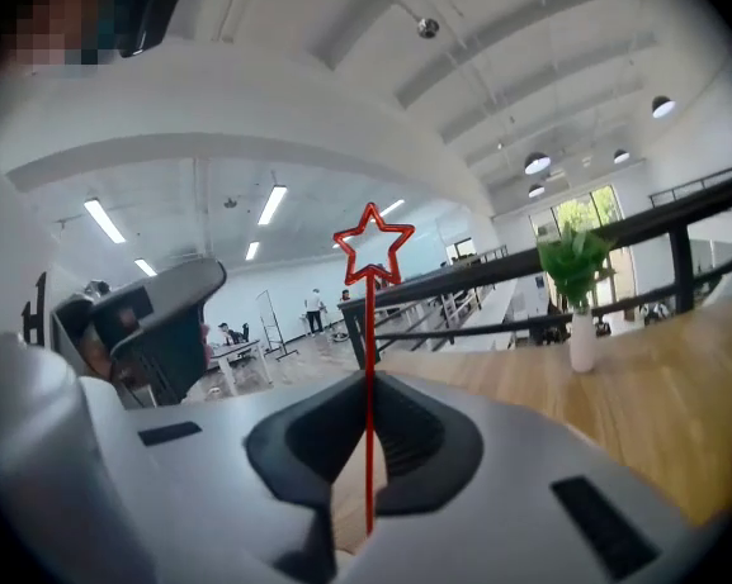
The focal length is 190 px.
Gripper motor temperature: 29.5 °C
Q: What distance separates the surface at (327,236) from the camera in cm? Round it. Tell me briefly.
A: It's about 662 cm away.
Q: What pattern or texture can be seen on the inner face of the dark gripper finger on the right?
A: Fine parallel ridges
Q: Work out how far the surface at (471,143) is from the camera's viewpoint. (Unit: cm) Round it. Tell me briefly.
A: About 341 cm.
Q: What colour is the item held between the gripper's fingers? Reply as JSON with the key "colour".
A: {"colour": "red"}
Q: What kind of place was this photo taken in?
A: It was taken in a large, bright indoor workspace with white walls and a high ceiling.
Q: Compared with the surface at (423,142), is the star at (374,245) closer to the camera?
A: No.
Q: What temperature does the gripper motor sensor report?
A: The gripper motor sensor reports 29.5 °C.
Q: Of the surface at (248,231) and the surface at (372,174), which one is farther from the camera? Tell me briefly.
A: It's the surface at (248,231).
